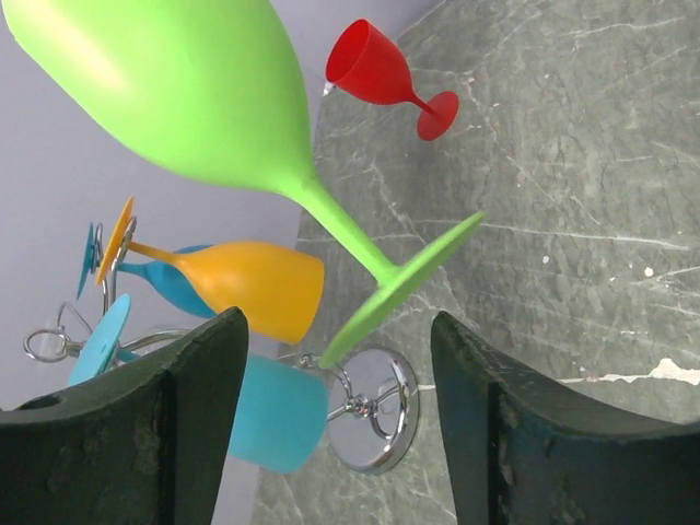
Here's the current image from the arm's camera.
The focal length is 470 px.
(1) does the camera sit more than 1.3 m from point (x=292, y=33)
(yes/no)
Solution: no
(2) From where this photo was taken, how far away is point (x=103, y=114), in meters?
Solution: Point (x=103, y=114) sits about 0.165 m away.
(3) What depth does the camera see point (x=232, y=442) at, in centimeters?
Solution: It's roughly 33.9 cm from the lens.
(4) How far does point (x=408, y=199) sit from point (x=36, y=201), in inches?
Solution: Around 19.5 in.
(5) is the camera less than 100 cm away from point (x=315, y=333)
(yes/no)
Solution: yes
